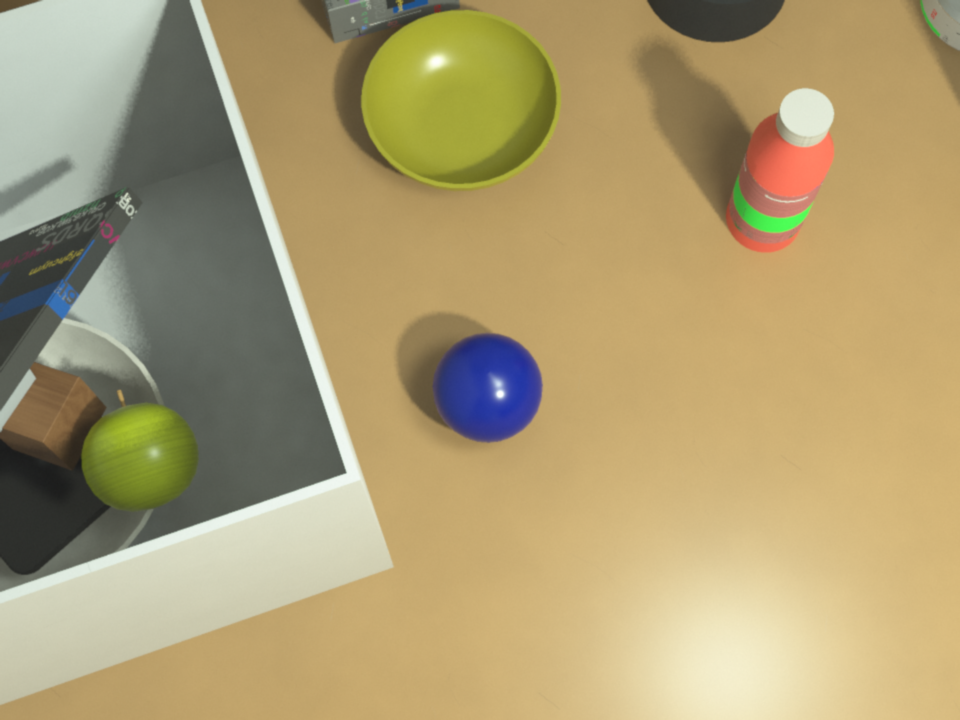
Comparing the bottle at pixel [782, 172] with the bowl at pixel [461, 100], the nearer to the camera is the bottle.
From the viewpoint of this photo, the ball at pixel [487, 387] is 86.0 cm away.
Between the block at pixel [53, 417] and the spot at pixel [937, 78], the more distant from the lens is the spot at pixel [937, 78].
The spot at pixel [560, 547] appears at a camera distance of 89.5 cm.
